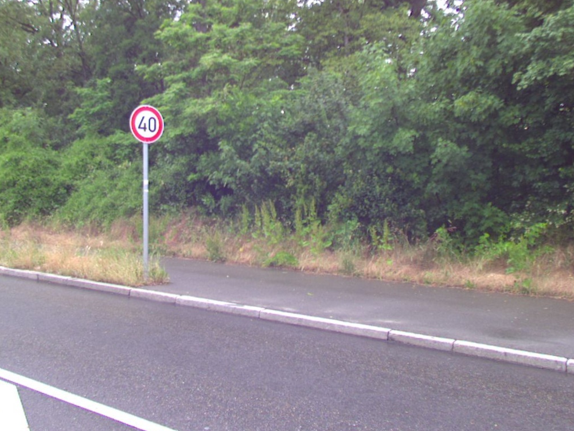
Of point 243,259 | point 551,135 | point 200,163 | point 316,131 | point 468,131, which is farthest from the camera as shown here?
point 200,163

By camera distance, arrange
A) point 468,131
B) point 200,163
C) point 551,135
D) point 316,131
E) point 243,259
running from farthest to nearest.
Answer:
point 200,163, point 316,131, point 243,259, point 468,131, point 551,135

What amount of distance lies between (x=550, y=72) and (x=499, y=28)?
1.56 metres

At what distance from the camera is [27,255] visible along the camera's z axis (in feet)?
34.6

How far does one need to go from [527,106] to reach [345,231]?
4.31 m

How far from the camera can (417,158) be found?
1261cm

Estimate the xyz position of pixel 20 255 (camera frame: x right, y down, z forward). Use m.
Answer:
(-5.39, 0.80, 11.14)

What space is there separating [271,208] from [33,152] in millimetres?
11256

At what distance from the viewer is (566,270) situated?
36.1ft

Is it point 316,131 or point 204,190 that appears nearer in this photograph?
point 316,131

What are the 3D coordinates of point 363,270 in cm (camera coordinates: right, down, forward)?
(144, 101, 1136)

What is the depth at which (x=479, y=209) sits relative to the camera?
12.2 metres

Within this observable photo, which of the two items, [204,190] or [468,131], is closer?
[468,131]

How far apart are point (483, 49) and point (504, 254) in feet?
12.1

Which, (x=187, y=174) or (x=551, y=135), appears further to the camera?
(x=187, y=174)

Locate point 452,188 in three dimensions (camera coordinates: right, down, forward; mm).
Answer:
(3347, -552, 12201)

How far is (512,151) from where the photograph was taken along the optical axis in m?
11.7

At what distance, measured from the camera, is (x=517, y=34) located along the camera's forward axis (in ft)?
35.7

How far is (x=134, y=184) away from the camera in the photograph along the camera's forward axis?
56.0 feet

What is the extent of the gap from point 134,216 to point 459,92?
9600 mm

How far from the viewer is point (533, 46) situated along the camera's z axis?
397 inches

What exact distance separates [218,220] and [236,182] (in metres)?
1.70

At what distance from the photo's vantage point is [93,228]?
17682mm
